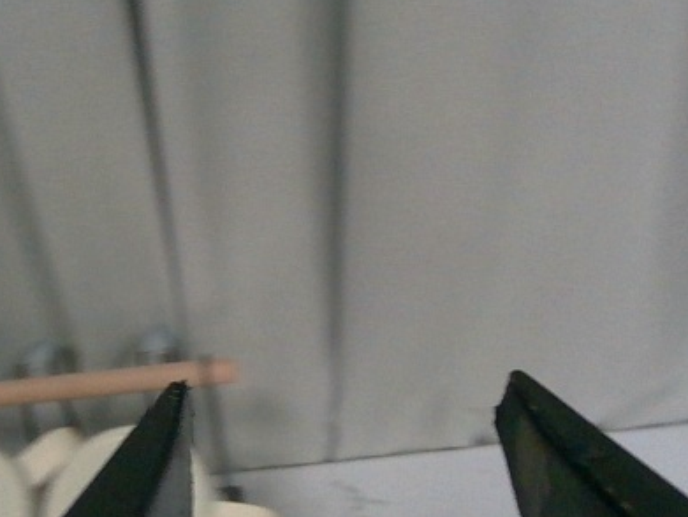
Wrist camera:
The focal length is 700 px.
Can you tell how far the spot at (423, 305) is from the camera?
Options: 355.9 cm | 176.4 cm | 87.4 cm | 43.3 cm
43.3 cm
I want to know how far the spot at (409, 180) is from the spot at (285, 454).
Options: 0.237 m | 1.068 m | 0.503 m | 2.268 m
0.237 m
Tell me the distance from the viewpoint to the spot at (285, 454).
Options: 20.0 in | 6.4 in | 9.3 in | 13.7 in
20.0 in
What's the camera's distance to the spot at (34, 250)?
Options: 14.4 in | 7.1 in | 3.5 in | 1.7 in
14.4 in
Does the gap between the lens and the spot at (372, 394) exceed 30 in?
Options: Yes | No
No
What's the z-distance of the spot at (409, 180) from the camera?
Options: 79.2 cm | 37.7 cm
37.7 cm
